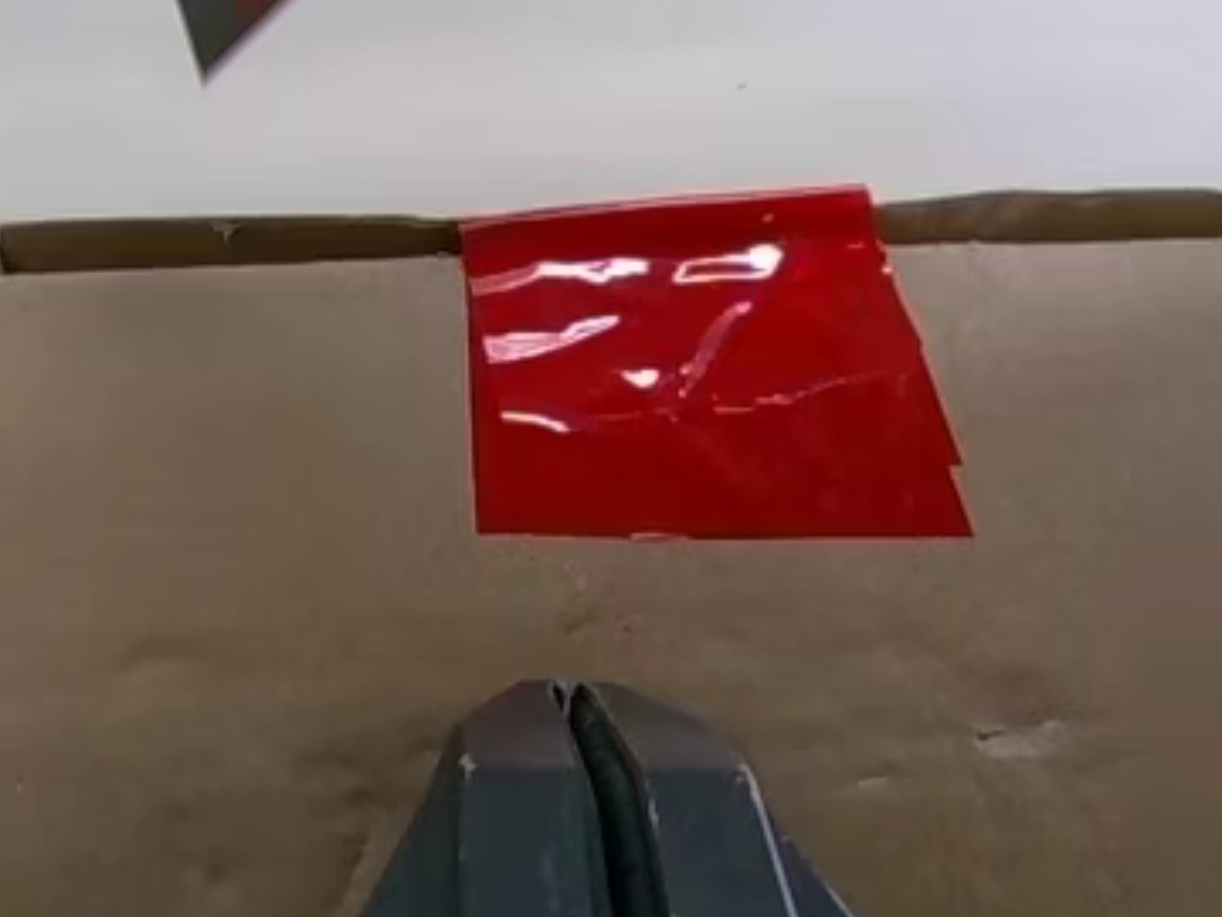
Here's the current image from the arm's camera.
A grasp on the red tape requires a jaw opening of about 4 centimetres.
